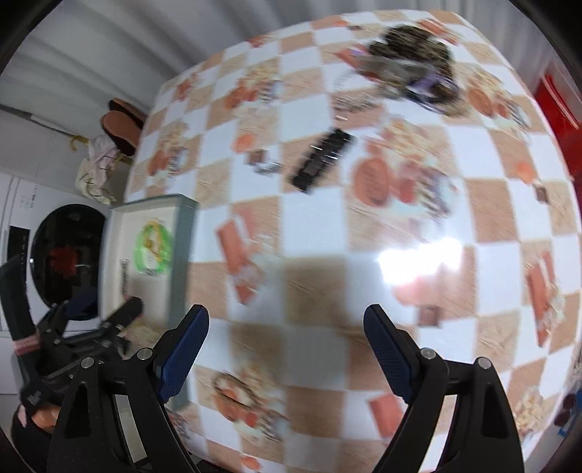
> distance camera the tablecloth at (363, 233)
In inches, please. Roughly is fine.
Around 8 inches.
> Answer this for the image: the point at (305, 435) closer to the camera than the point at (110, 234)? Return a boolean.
True
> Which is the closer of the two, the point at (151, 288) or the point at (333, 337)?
The point at (333, 337) is closest.
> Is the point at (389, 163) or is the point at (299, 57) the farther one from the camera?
The farther one is the point at (299, 57).
